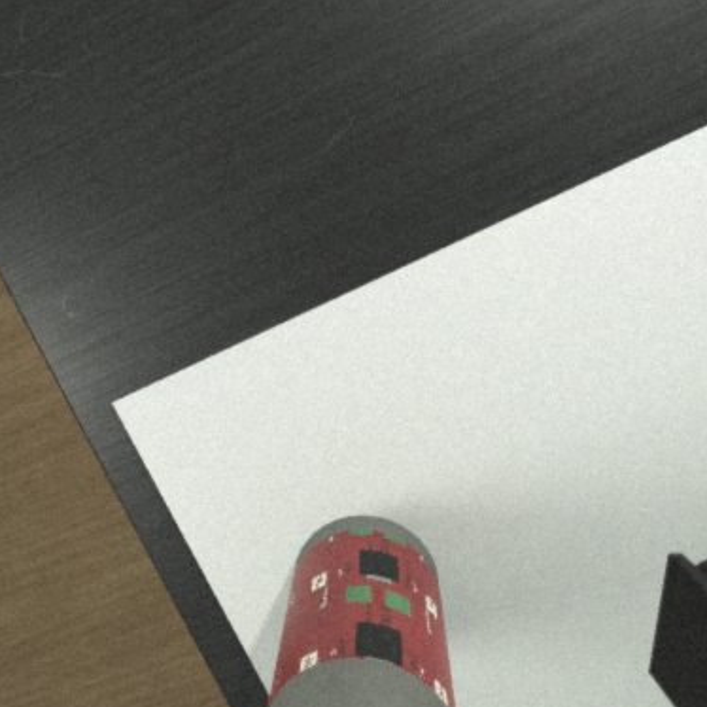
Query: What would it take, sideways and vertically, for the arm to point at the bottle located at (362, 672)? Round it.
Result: 4 centimeters right and 11 centimeters down.
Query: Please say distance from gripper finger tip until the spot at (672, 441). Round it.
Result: approx 29 centimeters
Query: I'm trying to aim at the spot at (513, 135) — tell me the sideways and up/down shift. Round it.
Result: You'd go 11 centimeters right and 5 centimeters up.
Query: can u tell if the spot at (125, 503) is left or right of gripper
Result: Looks like left.
